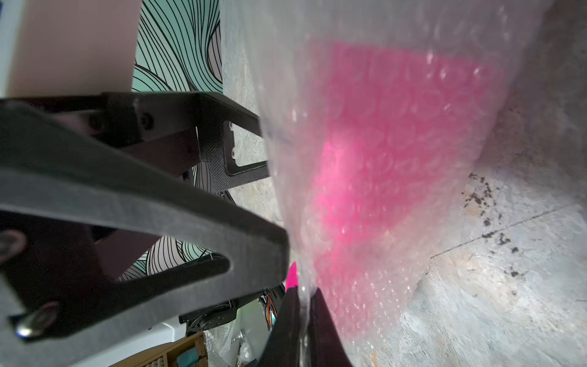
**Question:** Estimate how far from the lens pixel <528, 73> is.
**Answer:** 92 mm

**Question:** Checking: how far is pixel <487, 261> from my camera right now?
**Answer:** 116 mm

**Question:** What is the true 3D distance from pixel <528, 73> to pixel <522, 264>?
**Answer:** 86 mm

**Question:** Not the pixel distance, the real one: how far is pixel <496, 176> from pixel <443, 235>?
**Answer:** 41 mm

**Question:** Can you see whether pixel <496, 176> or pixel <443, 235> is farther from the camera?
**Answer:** pixel <443, 235>

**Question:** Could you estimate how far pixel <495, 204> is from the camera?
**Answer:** 109 mm

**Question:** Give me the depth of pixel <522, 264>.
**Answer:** 105 mm

